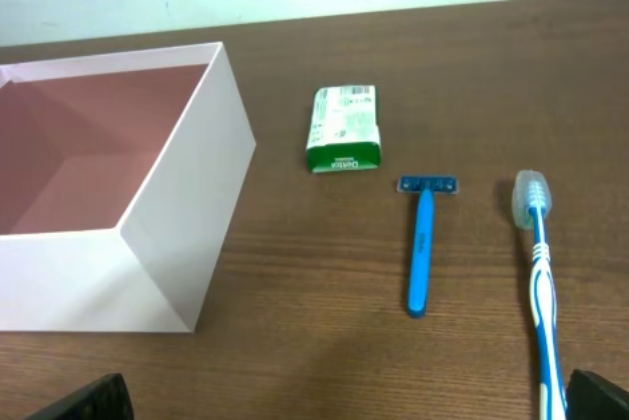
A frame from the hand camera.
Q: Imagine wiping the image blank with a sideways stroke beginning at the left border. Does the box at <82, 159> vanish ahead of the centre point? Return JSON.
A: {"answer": "yes"}
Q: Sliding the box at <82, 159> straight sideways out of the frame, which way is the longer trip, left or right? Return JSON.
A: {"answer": "right"}
